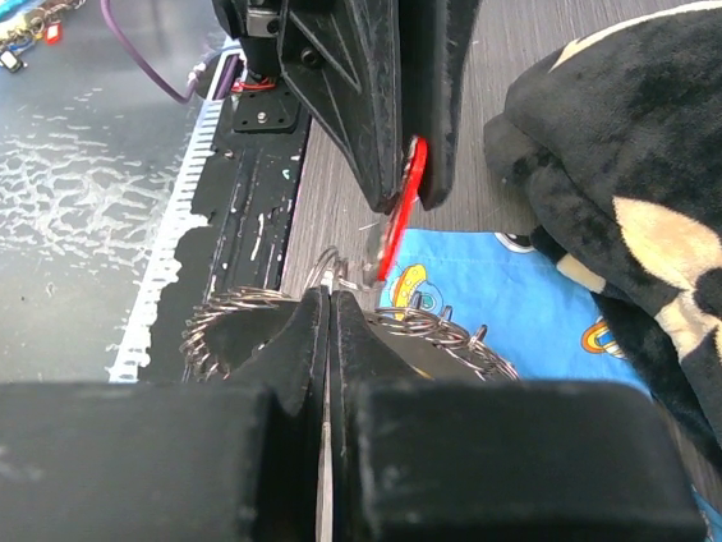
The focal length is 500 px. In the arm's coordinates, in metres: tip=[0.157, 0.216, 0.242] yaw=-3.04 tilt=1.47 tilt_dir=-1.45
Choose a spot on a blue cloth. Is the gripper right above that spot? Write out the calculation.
Blue cloth: pixel (501, 285)
Spot straight below the gripper: (383, 455)
Offset right in the picture ≈ 0.099 m
Offset up in the picture ≈ 0.119 m
Picture right, in the arm's axes = (cos(yaw), sin(yaw)) = (cos(-3.04), sin(-3.04)) = (-0.995, -0.101)
Picture up, in the arm's axes = (-sin(yaw), cos(yaw)) = (0.101, -0.995)
Move = offset right · picture right + offset up · picture up = 0.099 · (-0.995, -0.101) + 0.119 · (0.101, -0.995) = (-0.086, -0.128) m
New position = tip + move = (0.157, 0.216) + (-0.086, -0.128) = (0.071, 0.088) m
Length of the move = √((-0.086)² + (-0.128)²) = 0.154 m
Lined up (within 0.02 m)? 0.154 ≥ 0.02, so no
